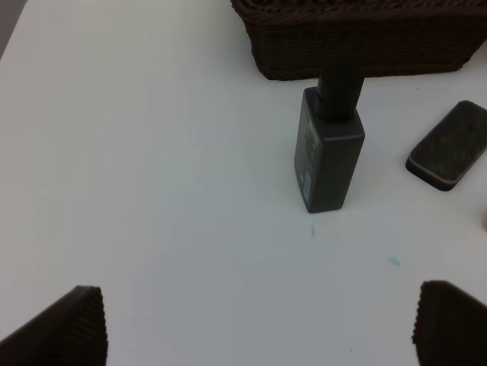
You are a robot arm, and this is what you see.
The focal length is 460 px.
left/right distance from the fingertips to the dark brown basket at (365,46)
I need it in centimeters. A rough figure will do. Right: 12 cm.
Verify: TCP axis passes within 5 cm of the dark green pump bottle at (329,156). No.
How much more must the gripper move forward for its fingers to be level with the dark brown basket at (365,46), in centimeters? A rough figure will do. 39 cm.
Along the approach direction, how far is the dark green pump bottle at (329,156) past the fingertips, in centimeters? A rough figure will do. 23 cm.
